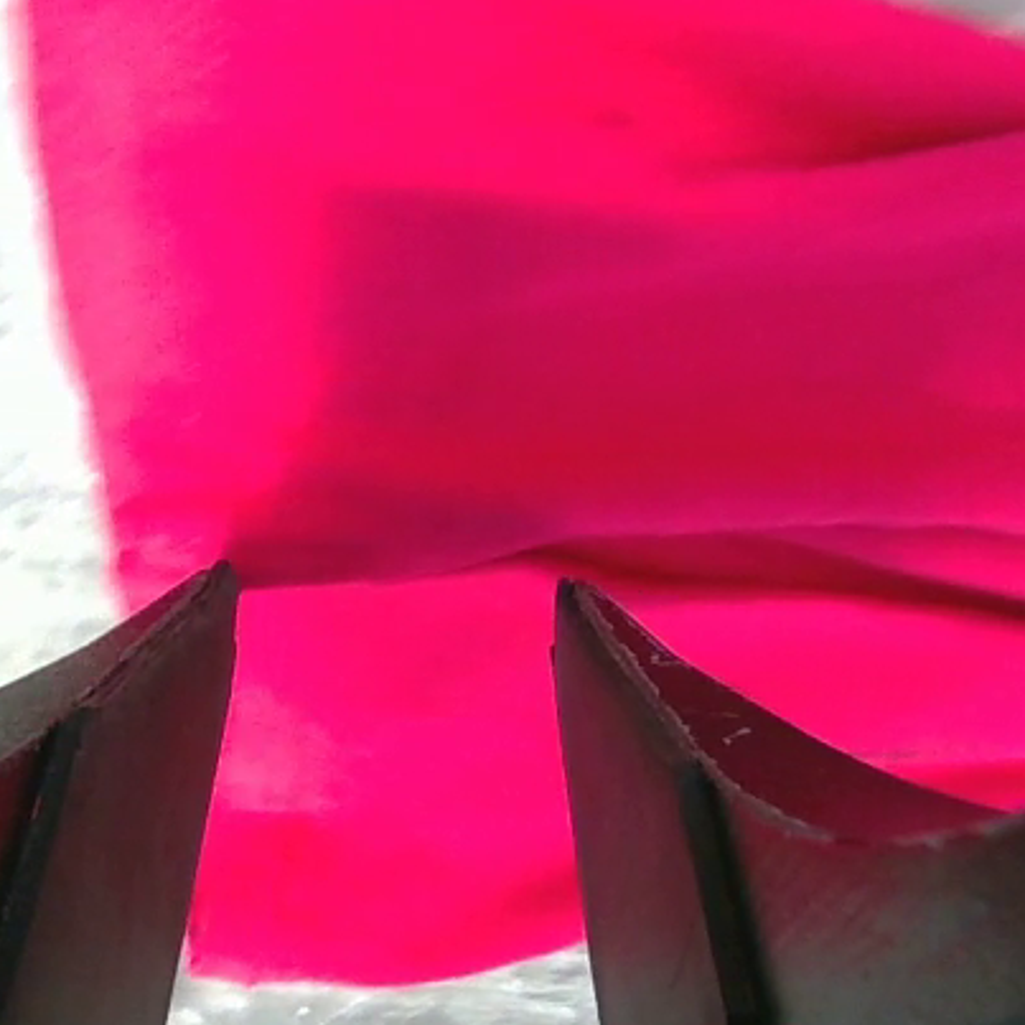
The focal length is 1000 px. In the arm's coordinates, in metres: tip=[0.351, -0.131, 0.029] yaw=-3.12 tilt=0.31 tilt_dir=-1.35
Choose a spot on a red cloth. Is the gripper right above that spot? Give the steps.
Red cloth: at (522, 232)
Going straight down, the gripper lands at: (402, 536)
Gap right in the image: about 0.016 m
Gap up in the image: about 0.051 m
Image right, in the arm's axes = (cos(yaw), sin(yaw)) = (cos(-3.12), sin(-3.12)) = (-1.000, -0.022)
Image up, in the arm's axes = (-sin(yaw), cos(yaw)) = (0.022, -1.000)
Move = gap right * image right + gap up * image up = 0.016 * (-1.000, -0.022) + 0.051 * (0.022, -1.000) = (-0.015, -0.051) m
New position = tip + move = (0.351, -0.131) + (-0.015, -0.051) = (0.336, -0.182) m
Length of the move = sqrt((-0.015)^2 + (-0.051)^2) = 0.053 m
Lined up (within 0.02 m)? 0.053 >= 0.02, so no
